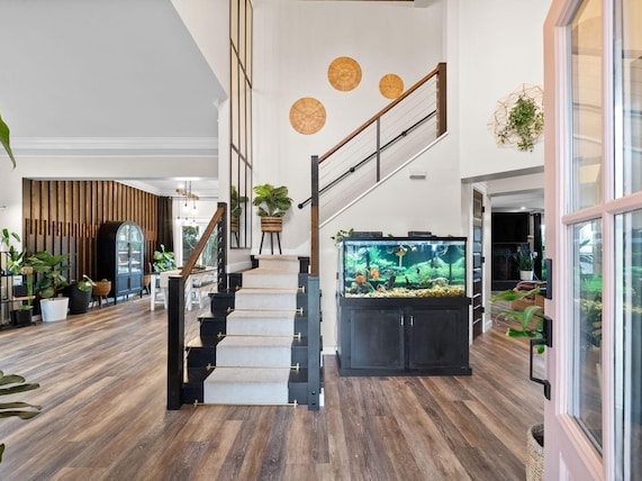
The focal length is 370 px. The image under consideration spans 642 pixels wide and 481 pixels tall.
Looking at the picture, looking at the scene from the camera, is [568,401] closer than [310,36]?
Yes

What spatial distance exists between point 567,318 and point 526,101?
381 centimetres

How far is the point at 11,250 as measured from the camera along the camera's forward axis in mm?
6456

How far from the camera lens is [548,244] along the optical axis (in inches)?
45.7

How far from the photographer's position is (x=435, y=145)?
4676mm

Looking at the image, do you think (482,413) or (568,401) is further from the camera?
(482,413)

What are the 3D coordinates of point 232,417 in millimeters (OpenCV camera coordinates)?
(-706, 1410, 2984)

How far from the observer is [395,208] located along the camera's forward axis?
4654 mm

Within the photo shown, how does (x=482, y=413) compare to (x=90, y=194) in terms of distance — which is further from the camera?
(x=90, y=194)

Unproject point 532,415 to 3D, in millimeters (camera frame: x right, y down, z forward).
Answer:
(1705, 1409, 2996)

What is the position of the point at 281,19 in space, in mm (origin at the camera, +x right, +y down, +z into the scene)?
(-638, -3590, 6081)

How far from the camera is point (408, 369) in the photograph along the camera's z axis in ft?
13.0

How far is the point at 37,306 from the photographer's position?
7.08 m

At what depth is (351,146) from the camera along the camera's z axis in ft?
19.6

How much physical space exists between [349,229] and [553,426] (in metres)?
3.60

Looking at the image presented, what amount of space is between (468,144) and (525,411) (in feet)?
9.87

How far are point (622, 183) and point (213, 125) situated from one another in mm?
5867

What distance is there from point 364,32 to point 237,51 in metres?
2.41

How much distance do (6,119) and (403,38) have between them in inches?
245

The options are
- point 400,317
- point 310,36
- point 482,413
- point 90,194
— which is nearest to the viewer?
point 482,413

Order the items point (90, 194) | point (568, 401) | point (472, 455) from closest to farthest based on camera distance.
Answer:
point (568, 401) < point (472, 455) < point (90, 194)

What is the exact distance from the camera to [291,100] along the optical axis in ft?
19.8

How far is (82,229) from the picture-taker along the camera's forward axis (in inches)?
333
